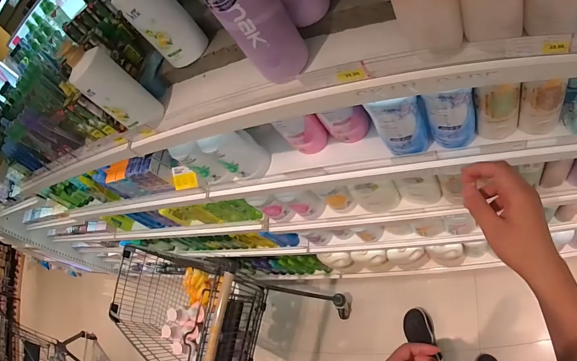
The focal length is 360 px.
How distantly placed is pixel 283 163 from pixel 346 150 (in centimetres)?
16.0

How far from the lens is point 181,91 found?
69.5 cm

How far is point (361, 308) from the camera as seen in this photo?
178.8 cm

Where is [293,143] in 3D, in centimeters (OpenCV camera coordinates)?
(1.1, -8.1, 78.0)

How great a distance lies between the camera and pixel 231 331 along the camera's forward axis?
1250 millimetres

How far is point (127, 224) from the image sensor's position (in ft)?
4.966

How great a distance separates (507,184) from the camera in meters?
0.354

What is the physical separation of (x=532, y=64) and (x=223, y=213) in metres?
1.006

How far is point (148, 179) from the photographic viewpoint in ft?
3.074

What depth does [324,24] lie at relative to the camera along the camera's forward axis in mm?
537

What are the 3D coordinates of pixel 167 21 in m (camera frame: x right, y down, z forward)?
(-0.236, -0.275, 0.573)

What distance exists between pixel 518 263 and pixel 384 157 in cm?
40.1

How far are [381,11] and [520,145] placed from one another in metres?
0.366

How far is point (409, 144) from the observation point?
0.662 meters

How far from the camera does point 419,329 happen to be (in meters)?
1.493

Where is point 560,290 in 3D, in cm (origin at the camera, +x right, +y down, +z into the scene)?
(30.6, 13.3, 30.9)

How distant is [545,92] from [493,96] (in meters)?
0.096
